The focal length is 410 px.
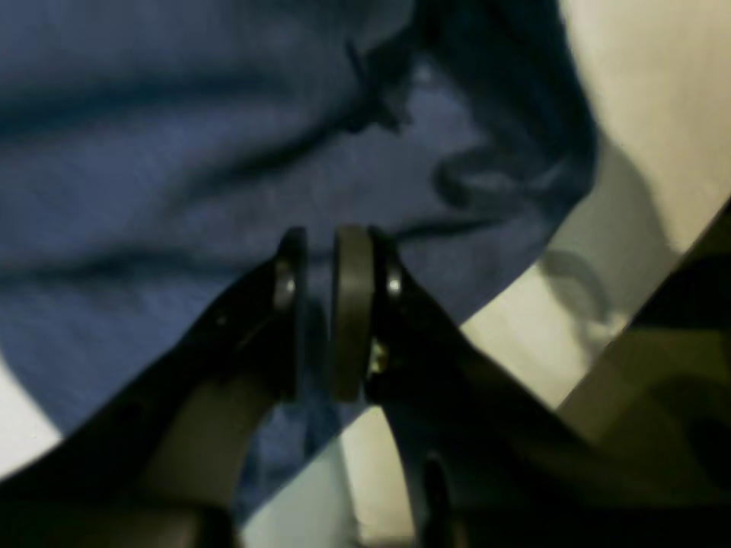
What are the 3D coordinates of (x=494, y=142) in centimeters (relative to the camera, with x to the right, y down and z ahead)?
(5.9, -6.1, 19.6)

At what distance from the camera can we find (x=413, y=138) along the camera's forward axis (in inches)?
7.47

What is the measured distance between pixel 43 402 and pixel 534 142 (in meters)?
0.233

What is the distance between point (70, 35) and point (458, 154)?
0.157 meters

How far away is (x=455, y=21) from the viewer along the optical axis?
193 millimetres

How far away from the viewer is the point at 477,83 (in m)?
0.194

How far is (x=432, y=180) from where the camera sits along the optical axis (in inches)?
7.49

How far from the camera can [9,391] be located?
138 mm

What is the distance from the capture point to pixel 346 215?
0.183 metres

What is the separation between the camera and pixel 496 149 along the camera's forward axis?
19.6cm

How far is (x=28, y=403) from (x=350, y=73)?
0.588 feet

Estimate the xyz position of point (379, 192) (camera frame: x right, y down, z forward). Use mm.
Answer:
(6, -36, 187)

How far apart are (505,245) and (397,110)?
8.1 cm

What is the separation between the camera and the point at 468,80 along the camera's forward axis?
193 millimetres
